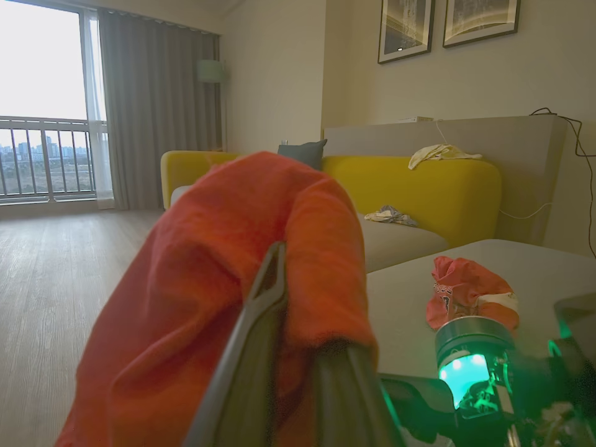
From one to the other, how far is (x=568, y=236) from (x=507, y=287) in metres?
1.204

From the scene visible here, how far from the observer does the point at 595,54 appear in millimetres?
1292

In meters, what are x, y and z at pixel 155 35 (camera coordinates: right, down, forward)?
(-1.538, -2.031, 3.203)

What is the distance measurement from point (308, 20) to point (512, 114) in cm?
173.8

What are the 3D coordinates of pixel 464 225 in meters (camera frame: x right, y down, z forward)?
(0.732, 0.007, 1.327)

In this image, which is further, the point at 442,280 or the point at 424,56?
the point at 424,56

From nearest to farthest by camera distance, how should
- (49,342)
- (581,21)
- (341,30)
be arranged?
(49,342)
(581,21)
(341,30)

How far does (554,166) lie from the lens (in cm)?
132.7

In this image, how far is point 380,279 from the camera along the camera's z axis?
0.754m

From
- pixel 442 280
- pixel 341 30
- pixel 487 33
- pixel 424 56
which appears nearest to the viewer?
pixel 442 280

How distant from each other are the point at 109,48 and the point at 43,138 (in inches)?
43.63

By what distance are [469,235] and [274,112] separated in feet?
7.375

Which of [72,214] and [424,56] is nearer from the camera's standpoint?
[424,56]

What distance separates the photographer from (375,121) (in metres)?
2.372

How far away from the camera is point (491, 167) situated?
135.5 cm

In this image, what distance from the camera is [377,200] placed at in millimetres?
1636

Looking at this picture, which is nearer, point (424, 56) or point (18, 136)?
point (424, 56)

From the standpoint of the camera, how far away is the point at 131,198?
133.48 inches

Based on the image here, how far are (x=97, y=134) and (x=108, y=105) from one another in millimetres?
320

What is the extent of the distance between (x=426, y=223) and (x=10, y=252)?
251.3 centimetres

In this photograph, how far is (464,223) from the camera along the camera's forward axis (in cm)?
132.3

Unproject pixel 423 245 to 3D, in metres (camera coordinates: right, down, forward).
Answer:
(0.485, 0.086, 1.182)

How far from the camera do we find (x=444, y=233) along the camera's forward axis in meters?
1.349
